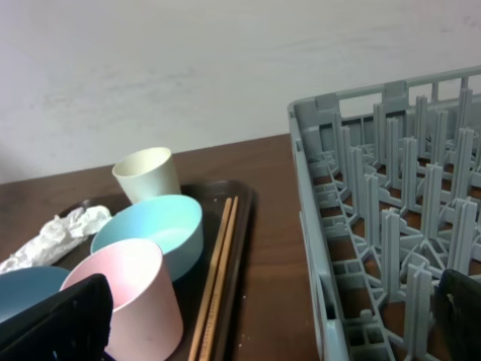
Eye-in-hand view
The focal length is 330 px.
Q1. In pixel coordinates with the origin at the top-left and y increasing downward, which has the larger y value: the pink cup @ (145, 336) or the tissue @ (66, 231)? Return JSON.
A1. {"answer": "the pink cup"}

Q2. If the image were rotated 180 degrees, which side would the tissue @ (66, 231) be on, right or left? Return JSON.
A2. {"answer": "right"}

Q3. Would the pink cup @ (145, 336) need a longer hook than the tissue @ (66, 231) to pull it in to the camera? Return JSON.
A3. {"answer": "no"}

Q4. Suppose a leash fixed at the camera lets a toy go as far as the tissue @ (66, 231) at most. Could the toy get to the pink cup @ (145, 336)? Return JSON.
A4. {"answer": "yes"}

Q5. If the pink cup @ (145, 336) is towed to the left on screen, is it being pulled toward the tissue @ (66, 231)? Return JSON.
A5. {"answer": "yes"}

